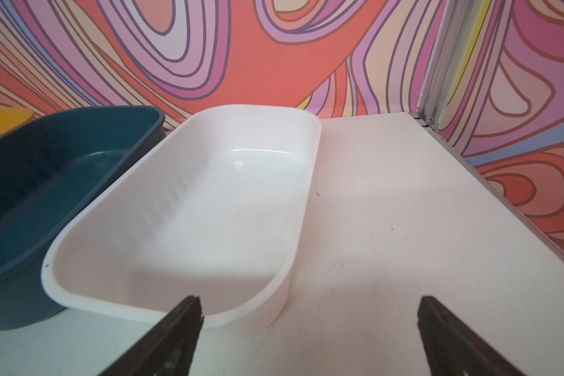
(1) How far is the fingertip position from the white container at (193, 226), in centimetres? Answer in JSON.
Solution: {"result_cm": 18.1}
